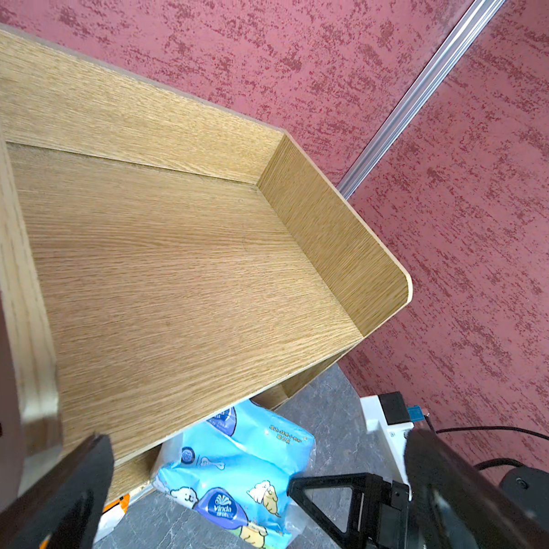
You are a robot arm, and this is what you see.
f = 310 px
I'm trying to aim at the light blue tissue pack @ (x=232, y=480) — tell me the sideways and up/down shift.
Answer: Left 25 millimetres, down 198 millimetres.
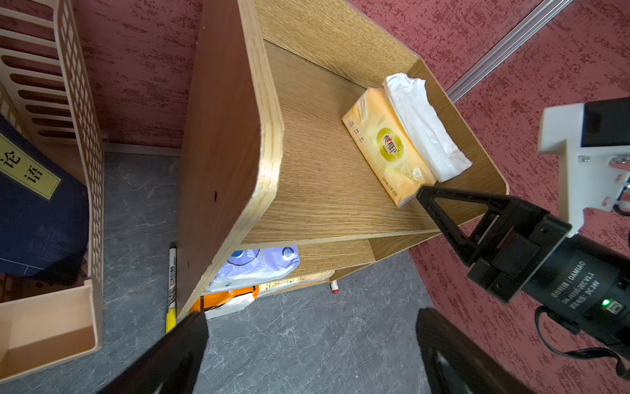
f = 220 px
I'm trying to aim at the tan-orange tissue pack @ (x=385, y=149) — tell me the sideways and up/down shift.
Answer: Right 83 millimetres, up 17 millimetres.
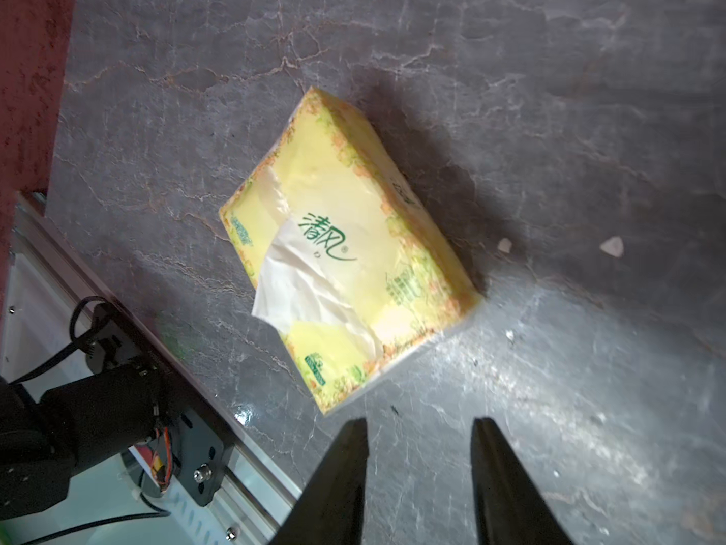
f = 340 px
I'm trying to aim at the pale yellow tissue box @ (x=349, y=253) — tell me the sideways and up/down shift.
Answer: Left 29 millimetres, up 19 millimetres.
